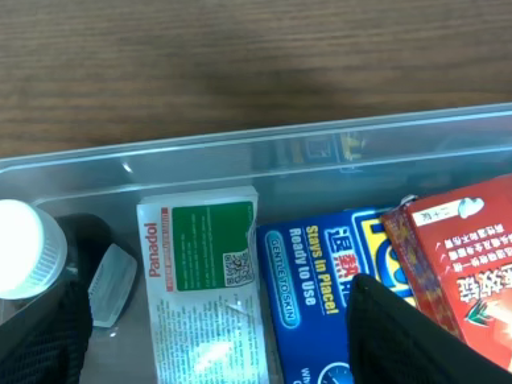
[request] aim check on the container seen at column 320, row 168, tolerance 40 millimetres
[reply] No
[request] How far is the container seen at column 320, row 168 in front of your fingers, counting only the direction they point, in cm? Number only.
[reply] 9.1
